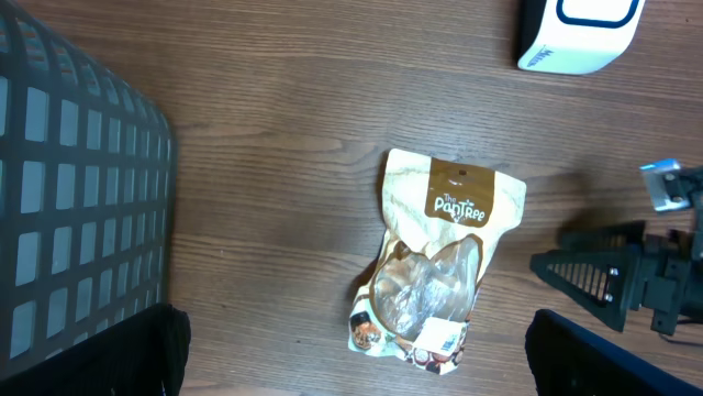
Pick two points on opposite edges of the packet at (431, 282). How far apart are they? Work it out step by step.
Actual span ≈ 21.2 cm
Endpoints: (412, 363), (460, 164)
Span in the image = √((460 - 412)² + (363 - 164)²) = 205 px
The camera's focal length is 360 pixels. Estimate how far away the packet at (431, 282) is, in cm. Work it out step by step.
Distance = focal length × actual span / span in the image = 360 × 21.2 / 205 = 37.2 cm
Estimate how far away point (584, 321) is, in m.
0.404
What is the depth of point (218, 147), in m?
0.391
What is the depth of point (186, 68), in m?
0.388
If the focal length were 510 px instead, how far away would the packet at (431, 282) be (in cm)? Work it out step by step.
Distance = focal length × actual span / span in the image = 510 × 21.2 / 205 = 52.7 cm
